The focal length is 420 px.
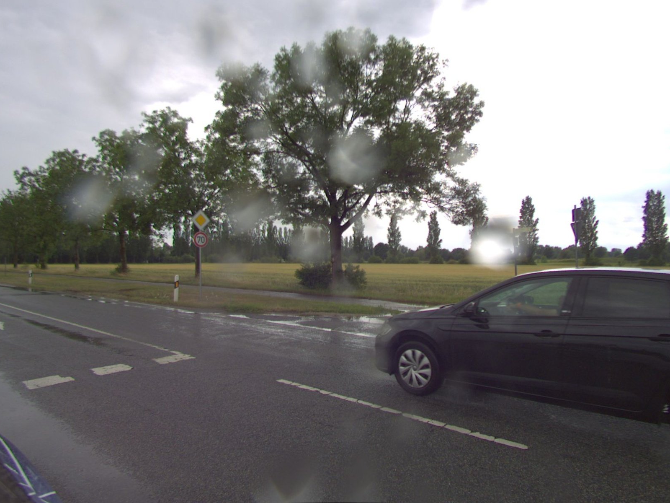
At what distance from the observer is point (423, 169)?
1526 centimetres

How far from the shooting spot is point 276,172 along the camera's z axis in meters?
21.3

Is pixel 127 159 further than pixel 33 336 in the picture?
Yes

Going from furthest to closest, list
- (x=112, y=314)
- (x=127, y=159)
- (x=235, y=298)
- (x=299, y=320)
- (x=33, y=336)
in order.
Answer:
(x=127, y=159) > (x=235, y=298) > (x=112, y=314) > (x=299, y=320) > (x=33, y=336)

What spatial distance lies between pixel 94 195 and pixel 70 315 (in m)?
27.8

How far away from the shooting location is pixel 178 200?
1067 inches

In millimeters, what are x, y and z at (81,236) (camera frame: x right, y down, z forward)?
(-24948, -1482, 41852)

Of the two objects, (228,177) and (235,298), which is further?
(228,177)

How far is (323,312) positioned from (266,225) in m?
19.2

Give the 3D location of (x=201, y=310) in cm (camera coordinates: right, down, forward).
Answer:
(-438, 188, 1383)

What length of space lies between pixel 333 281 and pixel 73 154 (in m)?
31.8

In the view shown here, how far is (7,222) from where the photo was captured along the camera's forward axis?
5545 cm

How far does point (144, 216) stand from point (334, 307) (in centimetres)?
2194

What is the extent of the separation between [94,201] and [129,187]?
8.53 meters

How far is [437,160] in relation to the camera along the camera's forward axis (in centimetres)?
1567

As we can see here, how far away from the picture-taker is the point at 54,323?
10.3 meters

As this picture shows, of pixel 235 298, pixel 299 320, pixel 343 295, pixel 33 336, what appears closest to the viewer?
pixel 33 336

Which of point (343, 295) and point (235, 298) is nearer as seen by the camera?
point (235, 298)

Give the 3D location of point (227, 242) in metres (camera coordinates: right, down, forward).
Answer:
(-7.95, -0.63, 31.16)

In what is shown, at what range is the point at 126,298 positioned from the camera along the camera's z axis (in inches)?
752

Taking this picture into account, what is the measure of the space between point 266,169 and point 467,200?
10.0m

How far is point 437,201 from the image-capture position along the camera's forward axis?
750 inches

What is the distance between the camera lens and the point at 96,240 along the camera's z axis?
5077cm
